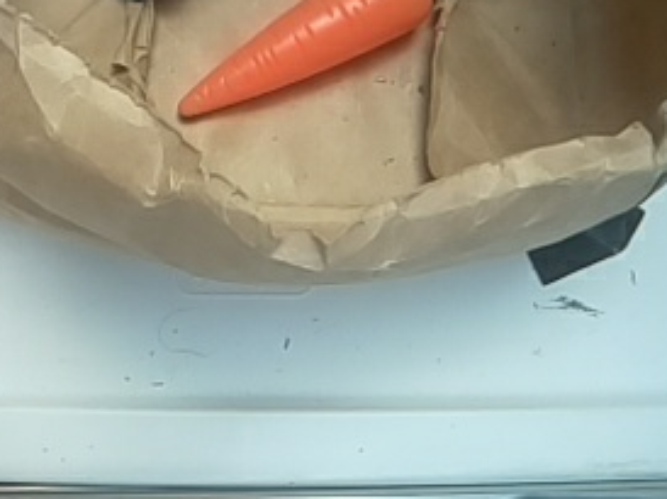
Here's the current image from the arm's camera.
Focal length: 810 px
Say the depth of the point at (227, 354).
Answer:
27.8 centimetres
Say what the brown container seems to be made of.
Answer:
It seems to be made of paper.
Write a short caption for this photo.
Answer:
Toy carrot in a paper bag
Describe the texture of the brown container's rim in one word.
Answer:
Crumpled
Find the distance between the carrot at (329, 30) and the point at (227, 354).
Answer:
11.5 centimetres
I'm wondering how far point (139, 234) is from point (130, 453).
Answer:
12.1 centimetres
